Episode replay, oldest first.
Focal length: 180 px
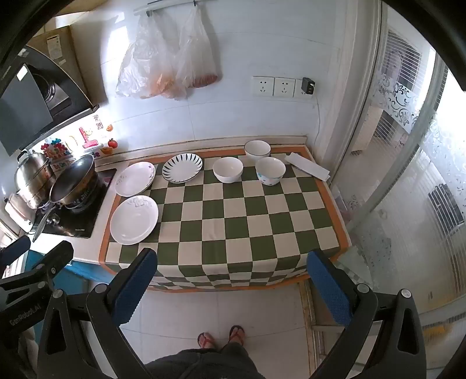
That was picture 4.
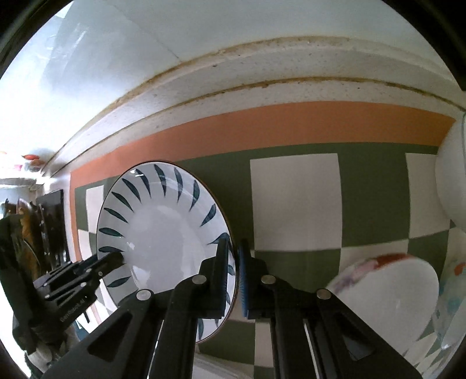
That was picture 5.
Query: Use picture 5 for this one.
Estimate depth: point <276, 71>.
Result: About 126 millimetres.
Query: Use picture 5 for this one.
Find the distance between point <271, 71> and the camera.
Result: About 126 millimetres.
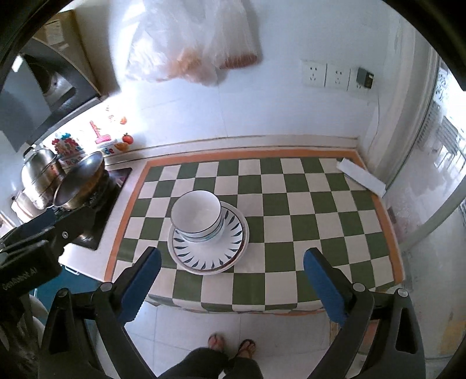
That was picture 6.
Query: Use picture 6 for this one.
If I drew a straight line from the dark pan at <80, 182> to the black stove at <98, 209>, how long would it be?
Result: About 208 millimetres.
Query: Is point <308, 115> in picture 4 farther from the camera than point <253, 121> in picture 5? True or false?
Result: True.
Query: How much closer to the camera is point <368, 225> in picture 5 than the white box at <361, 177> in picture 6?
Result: 393 millimetres.
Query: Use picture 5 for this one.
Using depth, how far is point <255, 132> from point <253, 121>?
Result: About 12 millimetres.
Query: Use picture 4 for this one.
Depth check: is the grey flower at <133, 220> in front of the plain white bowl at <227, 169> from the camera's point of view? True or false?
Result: True.
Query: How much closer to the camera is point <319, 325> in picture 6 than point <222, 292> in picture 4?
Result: 303 millimetres.
